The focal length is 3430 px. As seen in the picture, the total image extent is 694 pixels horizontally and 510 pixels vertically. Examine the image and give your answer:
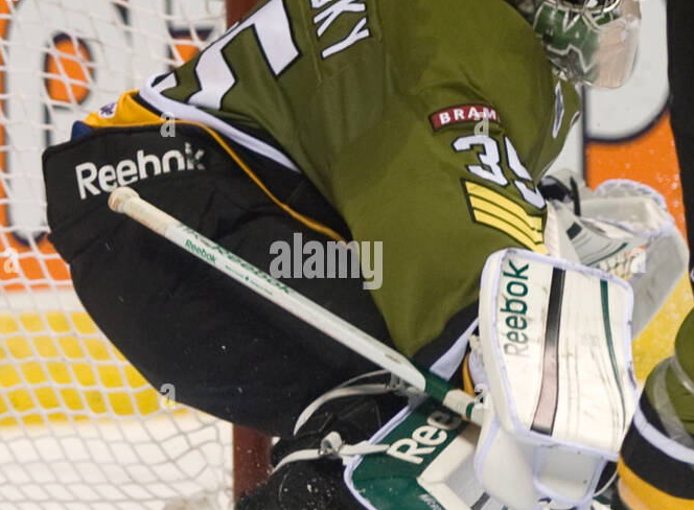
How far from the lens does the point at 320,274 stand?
473 cm

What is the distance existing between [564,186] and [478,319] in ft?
4.55

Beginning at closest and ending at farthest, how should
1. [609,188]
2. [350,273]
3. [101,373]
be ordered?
[350,273], [609,188], [101,373]

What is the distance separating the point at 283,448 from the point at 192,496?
0.96m

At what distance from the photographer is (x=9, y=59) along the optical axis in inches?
264

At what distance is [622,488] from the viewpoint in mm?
4057

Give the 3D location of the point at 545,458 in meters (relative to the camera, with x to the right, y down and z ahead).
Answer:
(0.23, 0.24, 4.03)

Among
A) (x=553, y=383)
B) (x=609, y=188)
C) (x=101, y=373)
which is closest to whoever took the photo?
(x=553, y=383)

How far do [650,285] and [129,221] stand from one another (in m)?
0.96

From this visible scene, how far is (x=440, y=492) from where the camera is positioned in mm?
4219

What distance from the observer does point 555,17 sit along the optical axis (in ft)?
14.9

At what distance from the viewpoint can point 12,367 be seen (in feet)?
21.1

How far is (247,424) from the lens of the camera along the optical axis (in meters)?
5.04

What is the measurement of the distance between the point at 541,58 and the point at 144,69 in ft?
7.09

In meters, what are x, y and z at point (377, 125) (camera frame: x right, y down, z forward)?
(0.04, -0.16, 4.38)

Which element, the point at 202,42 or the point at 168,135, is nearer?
the point at 168,135

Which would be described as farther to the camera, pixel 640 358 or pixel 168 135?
pixel 640 358

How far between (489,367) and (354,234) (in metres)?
0.42

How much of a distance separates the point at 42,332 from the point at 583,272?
2.31 metres

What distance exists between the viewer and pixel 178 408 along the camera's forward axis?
20.5 feet

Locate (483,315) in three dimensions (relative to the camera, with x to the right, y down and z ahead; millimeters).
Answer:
(156, 69, 3938)

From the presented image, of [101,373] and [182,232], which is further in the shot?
[101,373]

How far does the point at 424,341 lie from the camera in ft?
13.9
